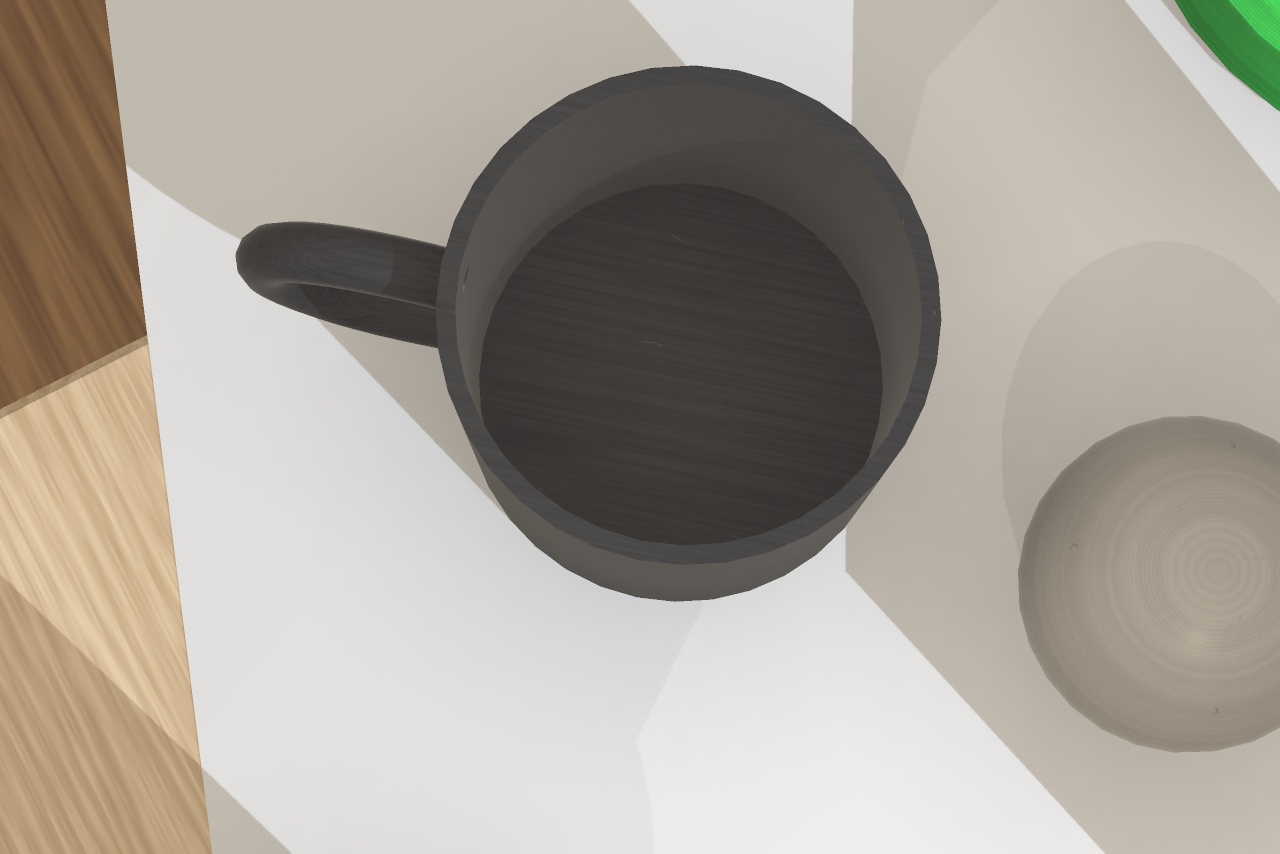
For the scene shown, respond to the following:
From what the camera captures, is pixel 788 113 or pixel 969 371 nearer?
pixel 788 113

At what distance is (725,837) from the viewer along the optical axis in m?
0.562

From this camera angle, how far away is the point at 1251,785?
0.564 meters

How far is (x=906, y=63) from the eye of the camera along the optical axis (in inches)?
22.81

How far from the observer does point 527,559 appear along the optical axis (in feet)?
1.864

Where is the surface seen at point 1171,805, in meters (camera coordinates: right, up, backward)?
(0.094, -0.067, -0.563)

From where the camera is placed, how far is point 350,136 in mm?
578

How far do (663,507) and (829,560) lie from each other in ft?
0.102

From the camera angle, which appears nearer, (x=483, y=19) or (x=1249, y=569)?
(x=1249, y=569)

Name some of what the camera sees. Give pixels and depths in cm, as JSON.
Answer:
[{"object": "mug", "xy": [659, 324], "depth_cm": 56.9}]

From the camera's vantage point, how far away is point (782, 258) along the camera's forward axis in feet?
1.873

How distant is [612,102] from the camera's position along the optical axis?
49.9 centimetres

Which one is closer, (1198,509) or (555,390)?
(1198,509)

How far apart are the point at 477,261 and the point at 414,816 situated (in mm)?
107

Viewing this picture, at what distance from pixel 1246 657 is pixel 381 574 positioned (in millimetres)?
154

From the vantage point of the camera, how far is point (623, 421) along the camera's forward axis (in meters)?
0.567

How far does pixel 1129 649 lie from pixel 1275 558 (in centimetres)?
2.8

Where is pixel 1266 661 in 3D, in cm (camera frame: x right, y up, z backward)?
(10.1, -3.8, -51.5)
